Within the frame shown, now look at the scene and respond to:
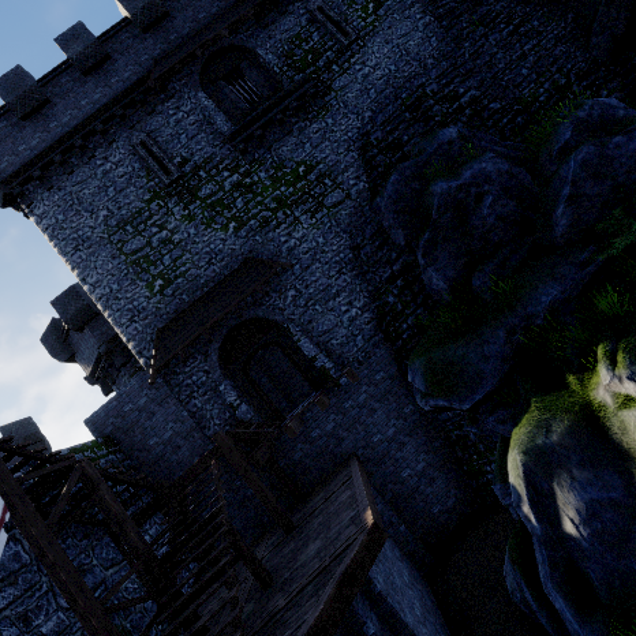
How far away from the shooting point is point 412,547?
565 inches

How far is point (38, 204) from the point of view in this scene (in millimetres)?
16939

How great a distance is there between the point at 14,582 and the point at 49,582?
845mm

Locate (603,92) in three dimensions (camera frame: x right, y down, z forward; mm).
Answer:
(10650, -8425, 15536)

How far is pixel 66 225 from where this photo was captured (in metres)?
16.8

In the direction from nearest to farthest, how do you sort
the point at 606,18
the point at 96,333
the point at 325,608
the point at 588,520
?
the point at 325,608 → the point at 588,520 → the point at 606,18 → the point at 96,333

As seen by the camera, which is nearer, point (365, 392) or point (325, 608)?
point (325, 608)

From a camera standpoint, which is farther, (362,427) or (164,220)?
(164,220)

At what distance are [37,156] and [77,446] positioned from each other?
11268 millimetres

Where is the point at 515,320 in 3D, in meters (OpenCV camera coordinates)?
(4.87, 0.02, 10.77)

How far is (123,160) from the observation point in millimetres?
17044

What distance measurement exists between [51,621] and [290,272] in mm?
11356

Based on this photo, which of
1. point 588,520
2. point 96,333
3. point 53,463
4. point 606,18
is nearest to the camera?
point 588,520

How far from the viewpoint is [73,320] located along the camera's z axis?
2049cm

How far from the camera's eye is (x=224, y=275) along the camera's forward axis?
1642 centimetres

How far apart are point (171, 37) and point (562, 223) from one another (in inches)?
650

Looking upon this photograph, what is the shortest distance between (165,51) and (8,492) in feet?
54.9

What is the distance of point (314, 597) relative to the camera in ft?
25.7

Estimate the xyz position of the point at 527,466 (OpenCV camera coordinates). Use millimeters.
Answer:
(4006, 2799, 8559)

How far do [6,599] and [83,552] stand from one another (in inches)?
97.3

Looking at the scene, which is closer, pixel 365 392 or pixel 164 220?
pixel 365 392

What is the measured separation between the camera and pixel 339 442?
1556 centimetres

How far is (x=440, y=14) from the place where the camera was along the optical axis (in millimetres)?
17191
